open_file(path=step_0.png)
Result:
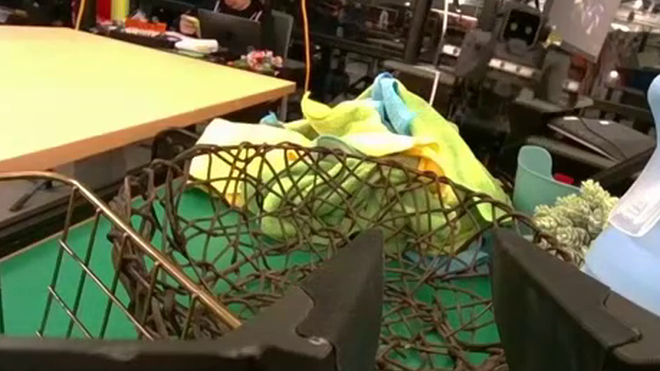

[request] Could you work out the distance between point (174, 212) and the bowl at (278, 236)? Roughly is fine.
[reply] About 12 centimeters apart.
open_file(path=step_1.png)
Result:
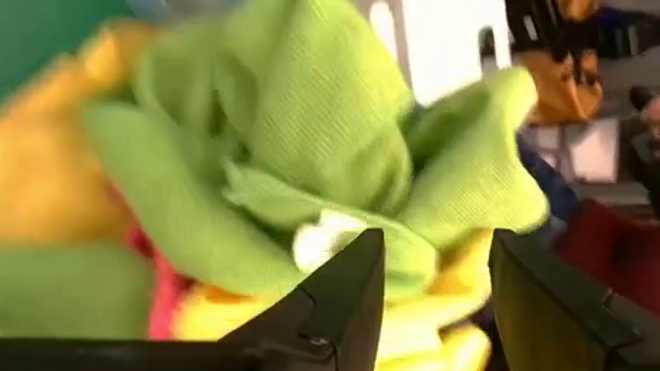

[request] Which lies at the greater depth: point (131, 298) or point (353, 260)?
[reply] Looks like point (131, 298).
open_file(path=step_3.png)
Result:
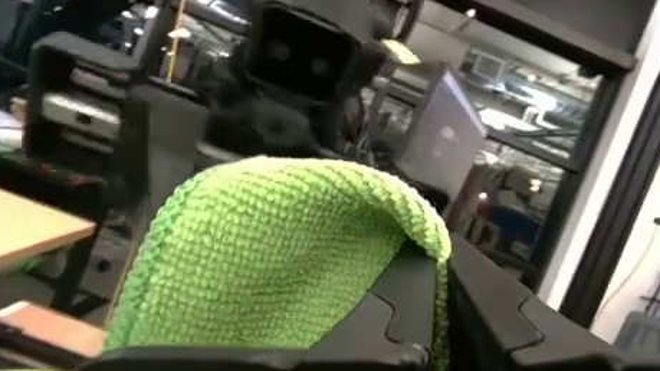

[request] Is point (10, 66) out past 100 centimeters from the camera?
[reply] yes
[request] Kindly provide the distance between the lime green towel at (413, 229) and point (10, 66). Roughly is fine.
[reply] 379 centimeters
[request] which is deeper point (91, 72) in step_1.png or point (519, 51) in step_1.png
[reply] The more distant is point (519, 51) in step_1.png.
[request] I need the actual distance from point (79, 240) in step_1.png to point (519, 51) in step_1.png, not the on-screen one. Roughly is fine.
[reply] Roughly 86 centimeters in a straight line.
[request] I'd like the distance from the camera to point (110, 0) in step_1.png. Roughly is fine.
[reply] 24 centimeters or so.
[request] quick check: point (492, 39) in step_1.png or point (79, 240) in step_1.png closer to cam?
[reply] The closer one is point (79, 240) in step_1.png.
